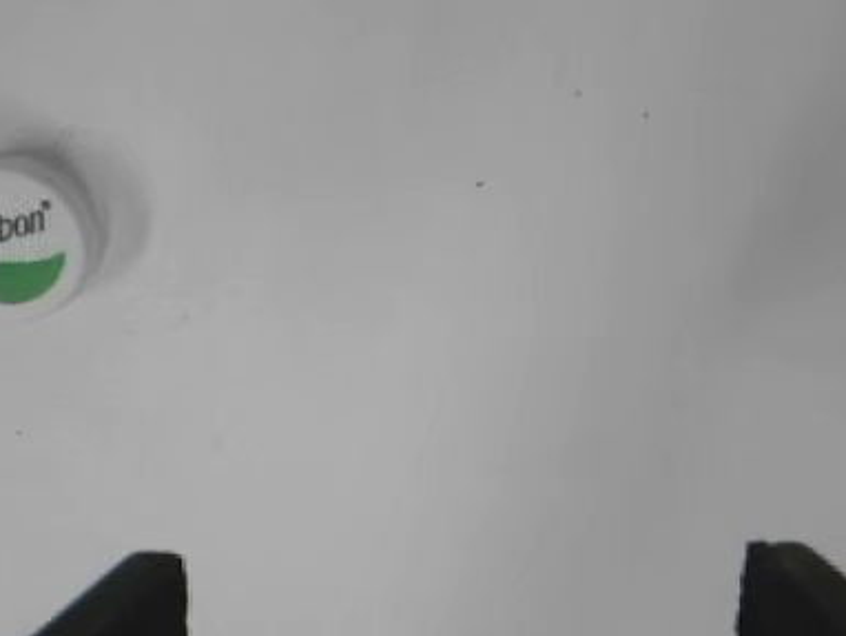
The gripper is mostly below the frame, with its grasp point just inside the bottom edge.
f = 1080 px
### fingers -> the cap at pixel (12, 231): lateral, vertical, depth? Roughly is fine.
9 cm left; 2 cm up; 11 cm forward.

